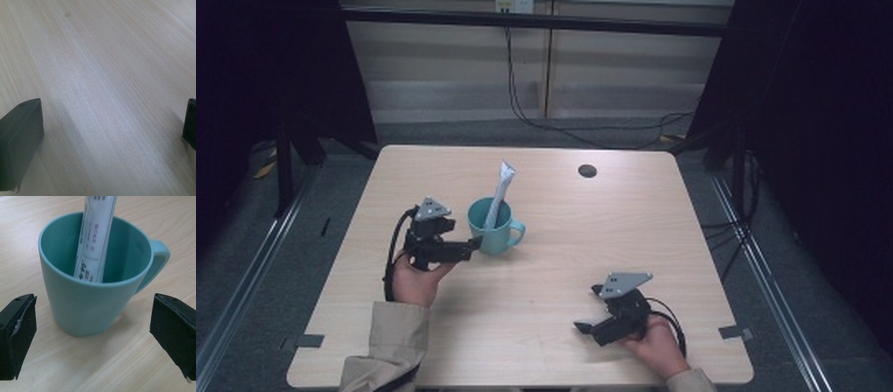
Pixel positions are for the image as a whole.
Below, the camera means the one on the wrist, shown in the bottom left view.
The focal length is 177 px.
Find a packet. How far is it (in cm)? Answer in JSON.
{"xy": [96, 237], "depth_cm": 13.3}
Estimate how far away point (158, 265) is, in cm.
15.7
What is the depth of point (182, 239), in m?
0.322
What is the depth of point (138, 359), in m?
0.183
